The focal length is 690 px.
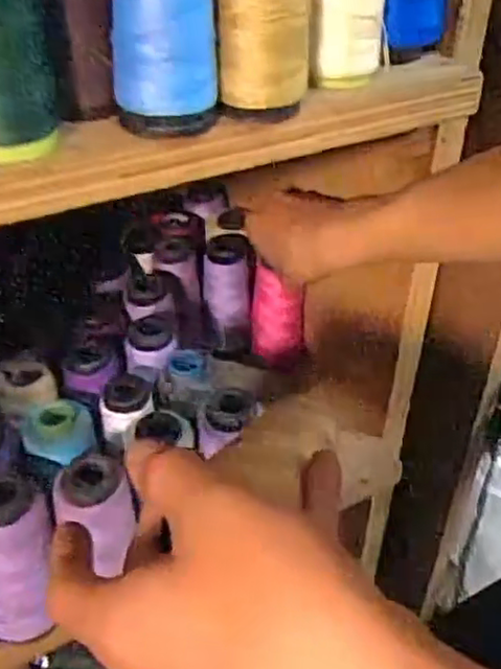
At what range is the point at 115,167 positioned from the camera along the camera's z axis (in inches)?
11.34

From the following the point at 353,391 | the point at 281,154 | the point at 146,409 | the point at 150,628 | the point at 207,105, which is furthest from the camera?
the point at 353,391

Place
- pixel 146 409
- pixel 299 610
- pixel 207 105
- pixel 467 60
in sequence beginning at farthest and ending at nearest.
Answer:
pixel 146 409, pixel 467 60, pixel 207 105, pixel 299 610

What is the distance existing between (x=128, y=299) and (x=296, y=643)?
39.8 cm

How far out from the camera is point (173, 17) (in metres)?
0.262

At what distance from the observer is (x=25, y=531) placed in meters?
0.387

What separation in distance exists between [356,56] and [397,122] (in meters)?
0.041

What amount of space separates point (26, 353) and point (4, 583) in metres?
0.149

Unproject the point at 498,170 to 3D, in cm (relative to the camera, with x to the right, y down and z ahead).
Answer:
(12.9, -8.6, 36.2)

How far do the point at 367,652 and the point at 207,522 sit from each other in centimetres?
5.1

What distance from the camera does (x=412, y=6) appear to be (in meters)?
0.345

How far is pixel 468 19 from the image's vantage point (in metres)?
0.377

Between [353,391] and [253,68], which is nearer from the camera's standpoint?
[253,68]

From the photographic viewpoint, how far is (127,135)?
11.58 inches

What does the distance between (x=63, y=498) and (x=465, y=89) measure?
31.0 cm

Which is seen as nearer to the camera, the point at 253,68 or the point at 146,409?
the point at 253,68

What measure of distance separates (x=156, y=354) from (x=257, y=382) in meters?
0.166

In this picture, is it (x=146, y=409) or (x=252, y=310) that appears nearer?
(x=146, y=409)

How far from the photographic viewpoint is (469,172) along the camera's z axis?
1.248ft

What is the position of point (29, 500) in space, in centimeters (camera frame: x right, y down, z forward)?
(-12.5, 9.3, 39.5)

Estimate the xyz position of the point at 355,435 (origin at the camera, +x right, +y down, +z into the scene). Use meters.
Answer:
(0.086, 0.082, 0.581)

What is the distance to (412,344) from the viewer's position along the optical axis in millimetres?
524

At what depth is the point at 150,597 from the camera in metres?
0.192
